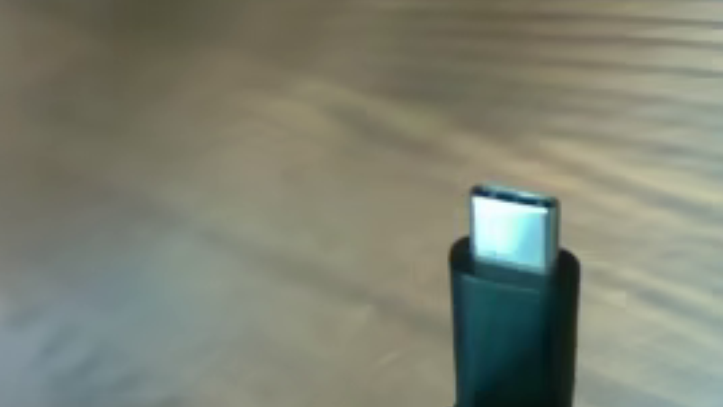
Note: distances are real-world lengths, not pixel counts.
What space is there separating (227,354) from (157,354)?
0.163 ft

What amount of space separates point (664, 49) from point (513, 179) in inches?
2.61

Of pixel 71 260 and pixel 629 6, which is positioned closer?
pixel 629 6

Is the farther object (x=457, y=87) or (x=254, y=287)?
(x=254, y=287)

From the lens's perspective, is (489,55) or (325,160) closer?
(489,55)

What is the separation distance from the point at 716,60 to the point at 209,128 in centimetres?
21.6

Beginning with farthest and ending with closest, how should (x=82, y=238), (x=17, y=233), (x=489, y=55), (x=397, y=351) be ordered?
(x=17, y=233)
(x=82, y=238)
(x=397, y=351)
(x=489, y=55)

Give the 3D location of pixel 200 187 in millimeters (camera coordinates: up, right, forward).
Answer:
(8, -64, 383)

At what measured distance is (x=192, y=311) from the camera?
40.4 centimetres

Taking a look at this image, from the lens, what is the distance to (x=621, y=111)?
0.24m

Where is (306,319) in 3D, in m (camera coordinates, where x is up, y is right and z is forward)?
(-0.044, -0.020, 0.355)

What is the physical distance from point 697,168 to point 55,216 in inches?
13.17

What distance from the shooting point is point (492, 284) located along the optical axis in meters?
0.08

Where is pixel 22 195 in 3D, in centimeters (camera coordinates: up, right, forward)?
(0.6, -16.7, 48.2)

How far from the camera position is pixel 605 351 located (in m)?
0.26

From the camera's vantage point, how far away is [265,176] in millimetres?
355

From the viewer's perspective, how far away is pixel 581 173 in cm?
25.8

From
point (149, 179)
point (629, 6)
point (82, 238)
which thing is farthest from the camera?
point (82, 238)

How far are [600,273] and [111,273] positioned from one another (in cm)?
25.9

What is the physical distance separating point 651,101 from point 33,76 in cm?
32.2

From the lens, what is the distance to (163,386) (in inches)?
16.97

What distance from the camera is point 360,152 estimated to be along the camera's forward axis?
0.32 meters

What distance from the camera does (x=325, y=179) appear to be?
0.33m
